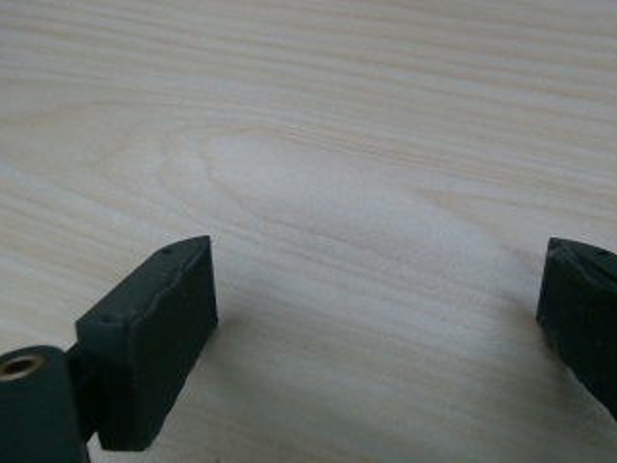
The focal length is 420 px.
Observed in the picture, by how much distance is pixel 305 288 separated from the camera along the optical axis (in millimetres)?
107

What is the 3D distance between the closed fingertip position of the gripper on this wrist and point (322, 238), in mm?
14

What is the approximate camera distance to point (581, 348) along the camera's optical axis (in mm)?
74

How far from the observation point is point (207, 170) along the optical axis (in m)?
0.129

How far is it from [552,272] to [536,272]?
26mm

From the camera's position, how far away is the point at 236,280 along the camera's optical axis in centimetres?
11.0

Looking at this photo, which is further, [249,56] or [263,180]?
[249,56]

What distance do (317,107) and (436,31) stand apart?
0.058 metres

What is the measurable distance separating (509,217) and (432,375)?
4.9 centimetres

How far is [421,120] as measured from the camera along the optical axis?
0.433 feet

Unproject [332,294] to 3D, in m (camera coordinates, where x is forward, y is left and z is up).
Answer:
(0.106, -0.006, -0.016)

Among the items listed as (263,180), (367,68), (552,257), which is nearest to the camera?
(552,257)

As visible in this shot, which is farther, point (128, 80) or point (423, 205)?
point (128, 80)

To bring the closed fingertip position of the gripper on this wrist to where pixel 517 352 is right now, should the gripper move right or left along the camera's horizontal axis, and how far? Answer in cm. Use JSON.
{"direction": "right", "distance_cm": 3.2}

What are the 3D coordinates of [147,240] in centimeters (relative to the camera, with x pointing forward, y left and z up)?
(11.9, 4.4, -0.2)

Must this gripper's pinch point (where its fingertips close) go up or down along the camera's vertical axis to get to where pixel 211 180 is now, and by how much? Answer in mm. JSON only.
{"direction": "up", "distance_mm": 22}

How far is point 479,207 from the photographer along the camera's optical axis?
11.4 cm

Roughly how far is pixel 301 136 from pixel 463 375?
83 millimetres

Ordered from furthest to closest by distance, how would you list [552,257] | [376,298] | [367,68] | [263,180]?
[367,68] → [263,180] → [376,298] → [552,257]

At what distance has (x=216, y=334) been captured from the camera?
104 millimetres

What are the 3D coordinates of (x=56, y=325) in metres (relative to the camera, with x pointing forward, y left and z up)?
(0.109, 0.063, -0.023)

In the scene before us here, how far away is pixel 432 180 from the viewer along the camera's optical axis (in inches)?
4.74

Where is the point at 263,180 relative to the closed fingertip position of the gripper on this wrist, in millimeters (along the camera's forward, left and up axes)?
(14, 30, 22)

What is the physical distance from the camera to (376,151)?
127 millimetres

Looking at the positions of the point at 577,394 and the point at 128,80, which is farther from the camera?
the point at 128,80

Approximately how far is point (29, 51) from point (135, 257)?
10.7 centimetres
